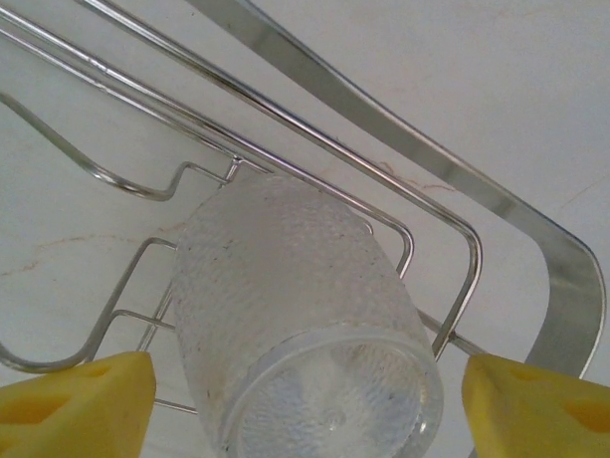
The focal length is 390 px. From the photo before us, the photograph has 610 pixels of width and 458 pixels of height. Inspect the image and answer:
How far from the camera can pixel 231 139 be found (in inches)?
6.38

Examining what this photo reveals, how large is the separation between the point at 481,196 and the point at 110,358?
0.186 metres

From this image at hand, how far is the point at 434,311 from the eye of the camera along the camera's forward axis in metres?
0.212

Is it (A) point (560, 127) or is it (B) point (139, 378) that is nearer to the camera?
(B) point (139, 378)

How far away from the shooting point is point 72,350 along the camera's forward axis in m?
0.162

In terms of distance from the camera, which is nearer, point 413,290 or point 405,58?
point 405,58

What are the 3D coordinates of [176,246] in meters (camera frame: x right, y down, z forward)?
(-0.054, 0.007, 0.165)

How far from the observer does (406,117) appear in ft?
0.602

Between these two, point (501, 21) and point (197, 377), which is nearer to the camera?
point (197, 377)

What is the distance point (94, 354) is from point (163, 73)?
11.9cm

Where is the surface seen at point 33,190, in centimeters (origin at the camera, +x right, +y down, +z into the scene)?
(-10.3, -1.5, 14.6)

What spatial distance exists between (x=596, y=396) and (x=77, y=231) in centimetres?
16.8

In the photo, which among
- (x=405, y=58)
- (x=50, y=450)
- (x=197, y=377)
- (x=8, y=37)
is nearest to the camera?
(x=50, y=450)

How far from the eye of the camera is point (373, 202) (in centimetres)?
18.8

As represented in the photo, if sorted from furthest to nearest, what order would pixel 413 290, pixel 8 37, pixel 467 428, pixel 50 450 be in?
pixel 467 428, pixel 413 290, pixel 8 37, pixel 50 450

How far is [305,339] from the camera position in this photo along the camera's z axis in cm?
7.2

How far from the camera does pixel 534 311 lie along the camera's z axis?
0.233 meters

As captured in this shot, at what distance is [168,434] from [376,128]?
173mm

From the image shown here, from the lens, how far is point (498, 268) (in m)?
0.218

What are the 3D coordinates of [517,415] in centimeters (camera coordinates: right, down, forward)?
(3.9, 3.4, 7.1)

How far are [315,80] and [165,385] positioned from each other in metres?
0.152

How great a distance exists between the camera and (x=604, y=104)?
0.705ft

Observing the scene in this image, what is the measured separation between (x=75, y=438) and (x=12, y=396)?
0.65 inches
